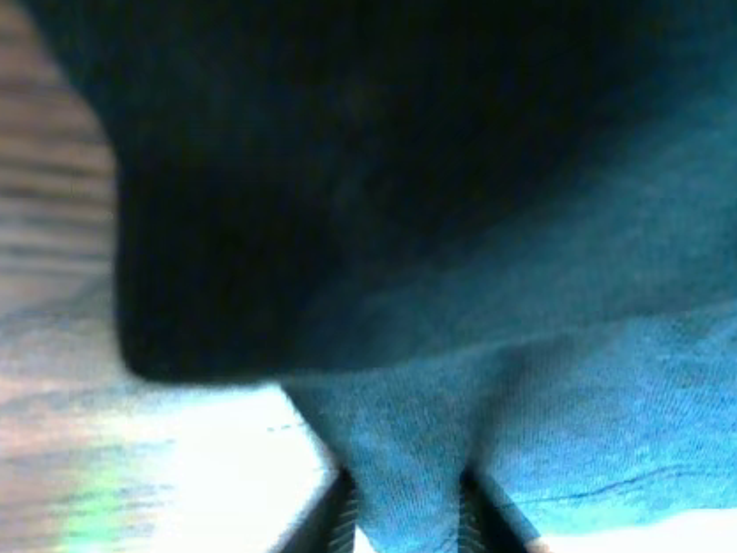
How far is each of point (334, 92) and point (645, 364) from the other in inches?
2.27

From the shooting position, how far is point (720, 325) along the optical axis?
71 millimetres

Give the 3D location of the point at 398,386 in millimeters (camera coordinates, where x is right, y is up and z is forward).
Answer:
(4, -15, 76)

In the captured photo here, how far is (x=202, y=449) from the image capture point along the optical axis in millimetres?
84

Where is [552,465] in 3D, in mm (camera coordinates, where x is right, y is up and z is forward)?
(32, -33, 97)

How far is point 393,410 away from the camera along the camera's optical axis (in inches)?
3.16

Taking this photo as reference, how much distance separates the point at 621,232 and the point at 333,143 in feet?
0.104

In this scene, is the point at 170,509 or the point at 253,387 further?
the point at 170,509

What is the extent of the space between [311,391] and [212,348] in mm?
15

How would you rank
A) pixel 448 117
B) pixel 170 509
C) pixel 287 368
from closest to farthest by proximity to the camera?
pixel 448 117, pixel 287 368, pixel 170 509

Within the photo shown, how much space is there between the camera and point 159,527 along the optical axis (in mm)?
105

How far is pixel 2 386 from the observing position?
0.231 ft

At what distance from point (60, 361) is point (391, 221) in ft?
0.135

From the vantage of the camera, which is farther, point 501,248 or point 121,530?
point 121,530

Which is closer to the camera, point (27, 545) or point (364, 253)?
point (364, 253)

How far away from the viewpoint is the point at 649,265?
6.2 centimetres

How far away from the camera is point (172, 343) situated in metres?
0.066

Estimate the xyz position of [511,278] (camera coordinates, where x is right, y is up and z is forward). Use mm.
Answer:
(16, 0, 62)

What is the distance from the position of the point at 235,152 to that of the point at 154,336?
0.025 metres

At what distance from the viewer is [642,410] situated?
0.279 ft

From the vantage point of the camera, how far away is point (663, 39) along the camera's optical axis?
0.149ft

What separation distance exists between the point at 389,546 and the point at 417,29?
10.1 centimetres

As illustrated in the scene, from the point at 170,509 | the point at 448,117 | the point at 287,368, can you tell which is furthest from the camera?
the point at 170,509
